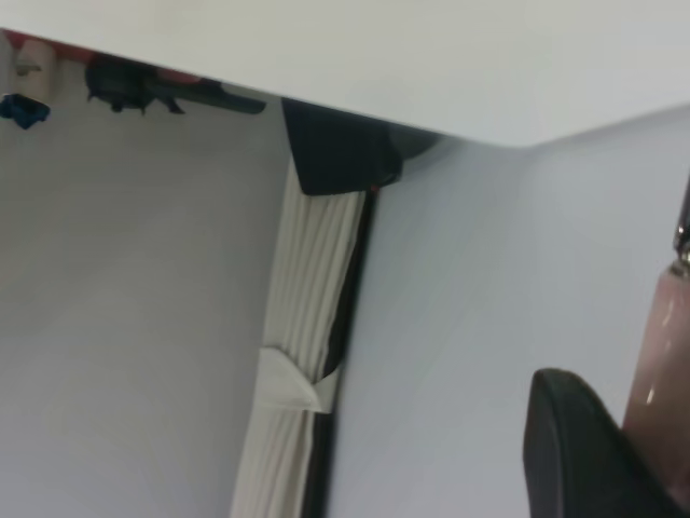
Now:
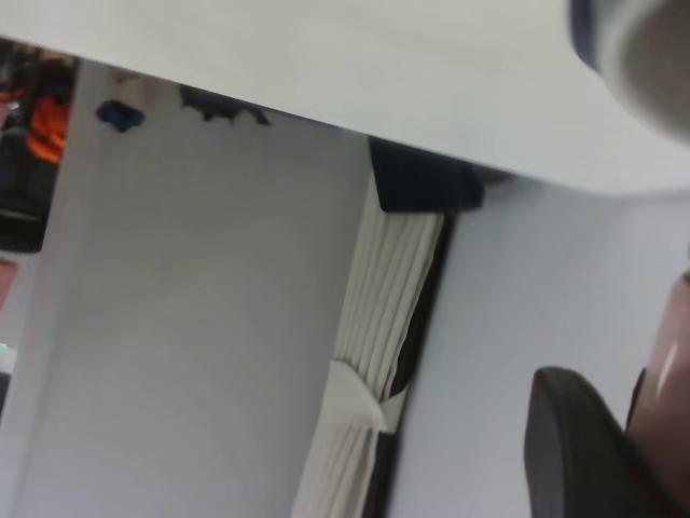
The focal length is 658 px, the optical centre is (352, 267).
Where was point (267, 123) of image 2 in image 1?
[181, 112]
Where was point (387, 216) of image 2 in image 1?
[308, 198]
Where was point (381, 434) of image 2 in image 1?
[316, 415]
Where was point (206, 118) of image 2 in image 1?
[115, 109]
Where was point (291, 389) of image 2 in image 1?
[222, 381]
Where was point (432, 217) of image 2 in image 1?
[354, 196]
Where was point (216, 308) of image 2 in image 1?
[138, 304]
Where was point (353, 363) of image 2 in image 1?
[283, 348]
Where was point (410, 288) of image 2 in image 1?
[336, 269]
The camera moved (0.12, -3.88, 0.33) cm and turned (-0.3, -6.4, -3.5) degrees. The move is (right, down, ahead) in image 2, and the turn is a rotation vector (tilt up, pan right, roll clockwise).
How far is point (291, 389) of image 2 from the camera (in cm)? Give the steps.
In image 1: (222, 381)
Lens distortion: small
Without the rotation = (222, 381) rotated by (0.3, 6.4, 3.5) degrees = (291, 370)
Parallax in y = 370 − 389 = -19 px
Pixels from centre = 370 − 267 = 103 px
Depth = (focal length × move down − pixels from centre × move ahead) / parallax = (658 × (-3.88) − 103 × 0.33) / (-19) = (-2553.04 − 33.99) / (-19) = -2587.03 / (-19) = 136.2 cm
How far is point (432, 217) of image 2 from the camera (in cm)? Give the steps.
In image 1: (354, 196)
Lens distortion: small
Without the rotation = (354, 196) rotated by (0.3, 6.4, 3.5) degrees = (432, 195)
Parallax in y = 195 − 217 = -22 px
Pixels from centre = 195 − 267 = -72 px
Depth = (focal length × move down − pixels from centre × move ahead) / parallax = (658 × (-3.88) − (-72) × 0.33) / (-22) = (-2553.04 − (-23.76)) / (-22) = -2529.28 / (-22) = 115.0 cm
